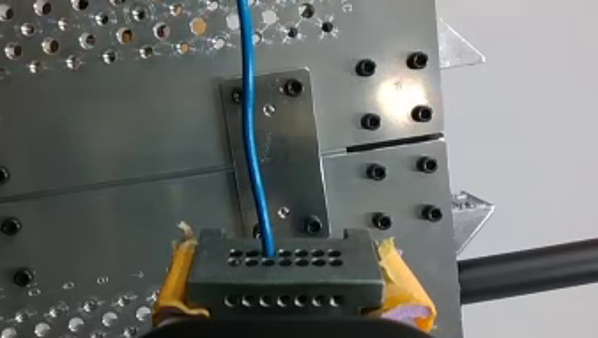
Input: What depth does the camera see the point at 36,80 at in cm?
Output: 28.7
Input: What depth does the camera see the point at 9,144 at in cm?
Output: 29.0
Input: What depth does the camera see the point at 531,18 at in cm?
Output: 34.0
